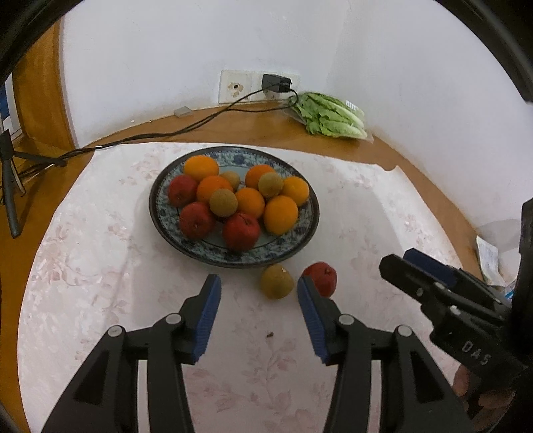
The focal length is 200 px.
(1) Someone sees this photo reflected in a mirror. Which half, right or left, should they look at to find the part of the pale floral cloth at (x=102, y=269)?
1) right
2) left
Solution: 1)
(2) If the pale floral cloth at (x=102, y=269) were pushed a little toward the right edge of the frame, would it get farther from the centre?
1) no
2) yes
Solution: 1)
